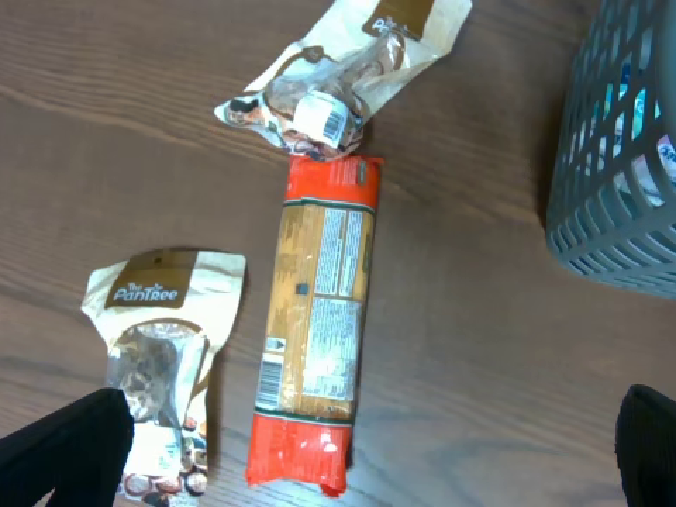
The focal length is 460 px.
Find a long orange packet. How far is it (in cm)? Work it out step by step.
Position in the image: (323, 259)
Edges: (268, 317), (361, 327)
Size in pixels = √((361 − 268)² + (327 − 317)²) = 94 px
True size ≈ 8.0 cm
Distance from the camera = focal length × true size ÷ size in pixels = 460 × 8.0 ÷ 94 = 39.1 cm
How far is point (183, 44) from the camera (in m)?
0.483
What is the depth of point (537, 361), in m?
0.398
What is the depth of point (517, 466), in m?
0.383
